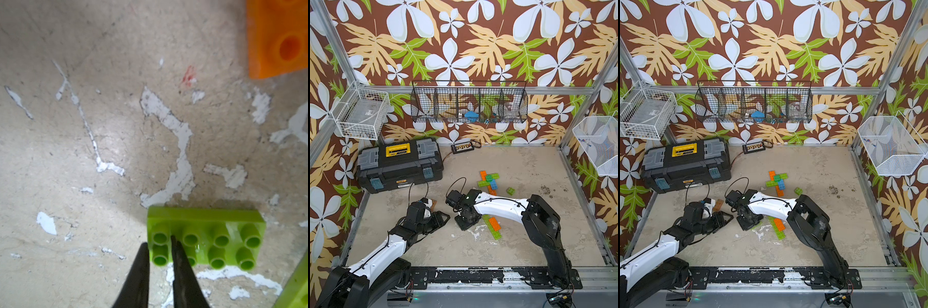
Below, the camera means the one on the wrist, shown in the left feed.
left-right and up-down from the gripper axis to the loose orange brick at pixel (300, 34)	Right by 4.7 cm, up by 9.5 cm.
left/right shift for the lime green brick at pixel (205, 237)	Right by 2.5 cm.
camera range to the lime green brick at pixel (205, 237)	9.5 cm.
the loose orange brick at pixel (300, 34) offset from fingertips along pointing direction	0.7 cm.
